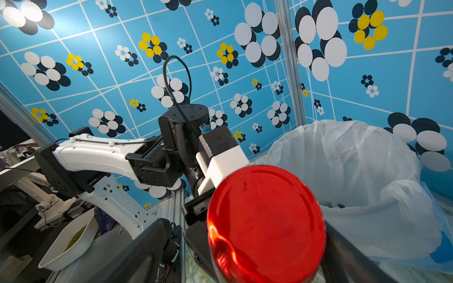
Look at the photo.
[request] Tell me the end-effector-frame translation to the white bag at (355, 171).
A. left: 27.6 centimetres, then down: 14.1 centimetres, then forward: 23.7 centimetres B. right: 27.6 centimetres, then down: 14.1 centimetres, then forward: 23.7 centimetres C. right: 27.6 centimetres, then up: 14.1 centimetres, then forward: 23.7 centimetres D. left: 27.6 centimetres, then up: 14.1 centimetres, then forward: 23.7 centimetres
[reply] B
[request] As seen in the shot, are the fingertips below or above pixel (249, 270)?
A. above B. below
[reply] A
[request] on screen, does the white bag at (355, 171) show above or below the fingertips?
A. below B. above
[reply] B
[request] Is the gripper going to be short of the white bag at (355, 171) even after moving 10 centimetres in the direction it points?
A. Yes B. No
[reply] A
